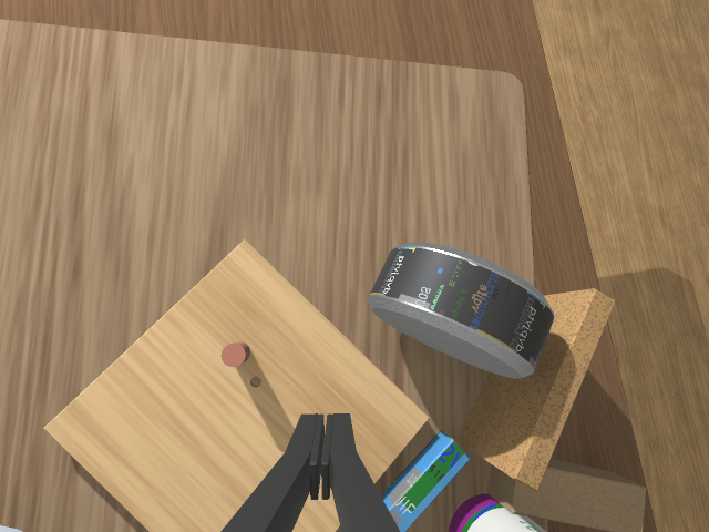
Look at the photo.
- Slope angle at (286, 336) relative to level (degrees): 0
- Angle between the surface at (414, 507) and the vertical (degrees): 90
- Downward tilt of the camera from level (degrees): 78
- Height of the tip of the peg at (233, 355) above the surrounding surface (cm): 2.4
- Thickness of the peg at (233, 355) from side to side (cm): 1.1
